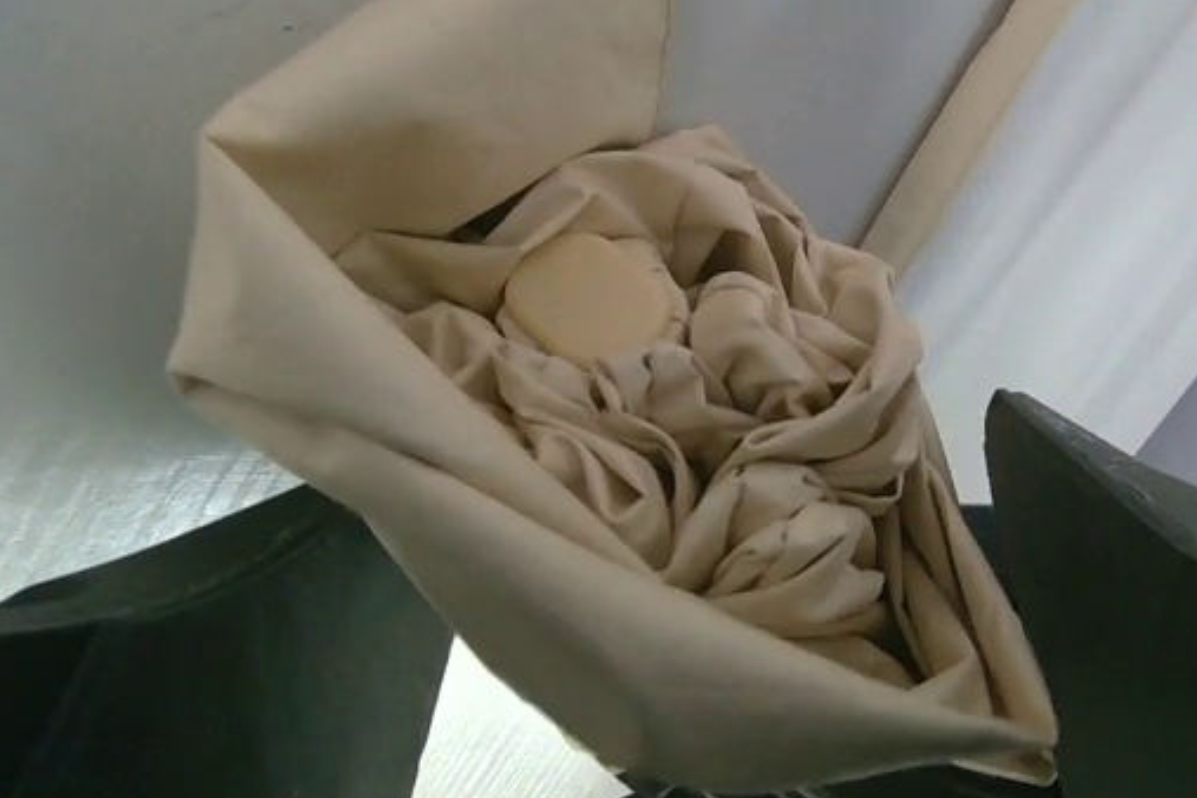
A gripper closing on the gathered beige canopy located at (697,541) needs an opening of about nine centimetres.
